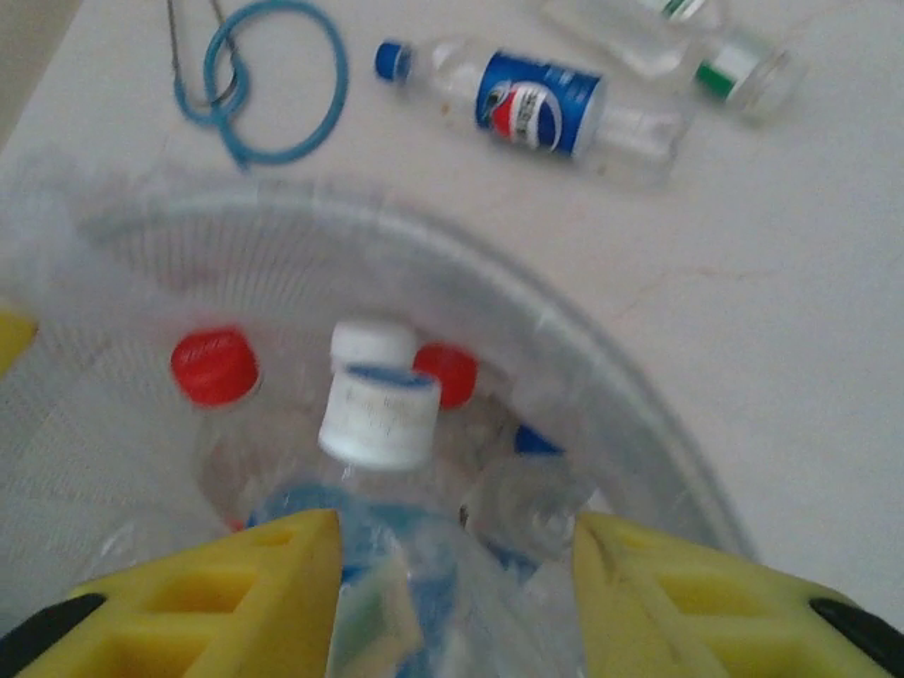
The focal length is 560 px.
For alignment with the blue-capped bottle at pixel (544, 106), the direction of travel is right.
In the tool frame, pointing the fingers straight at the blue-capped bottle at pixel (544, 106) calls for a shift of 0.059 meters to the right and 0.045 meters up.
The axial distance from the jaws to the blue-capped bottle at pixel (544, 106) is 0.332 meters.
